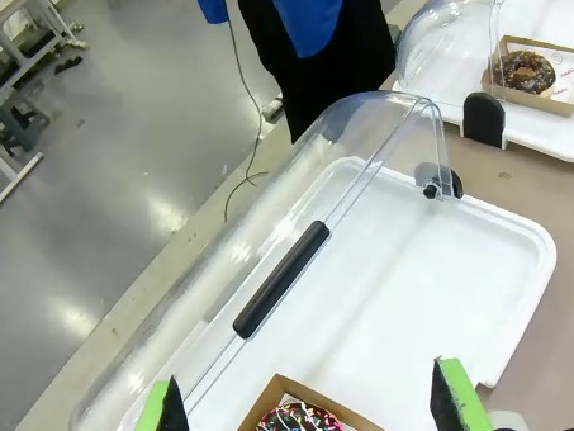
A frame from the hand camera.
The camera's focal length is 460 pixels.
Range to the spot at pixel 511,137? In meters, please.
0.513 meters

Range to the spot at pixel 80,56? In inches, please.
147.6 inches

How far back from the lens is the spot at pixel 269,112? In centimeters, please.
222.2 centimeters

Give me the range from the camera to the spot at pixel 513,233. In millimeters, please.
448 millimeters

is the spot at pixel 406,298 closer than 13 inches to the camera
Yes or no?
No

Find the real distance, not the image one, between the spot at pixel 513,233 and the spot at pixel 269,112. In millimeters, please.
1879 millimeters

